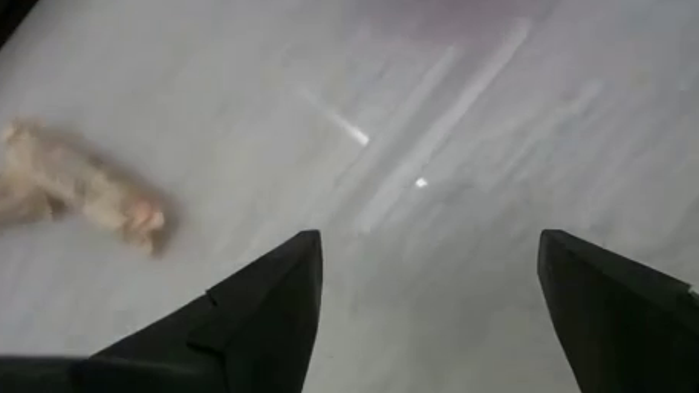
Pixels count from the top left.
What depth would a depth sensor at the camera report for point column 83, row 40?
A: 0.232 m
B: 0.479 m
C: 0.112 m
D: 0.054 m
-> A
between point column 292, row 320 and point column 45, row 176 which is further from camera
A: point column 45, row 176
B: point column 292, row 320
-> A
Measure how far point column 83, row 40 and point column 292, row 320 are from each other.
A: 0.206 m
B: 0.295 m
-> A
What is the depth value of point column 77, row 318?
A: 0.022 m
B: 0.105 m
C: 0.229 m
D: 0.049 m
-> C
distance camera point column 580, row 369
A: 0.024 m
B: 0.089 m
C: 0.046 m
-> B
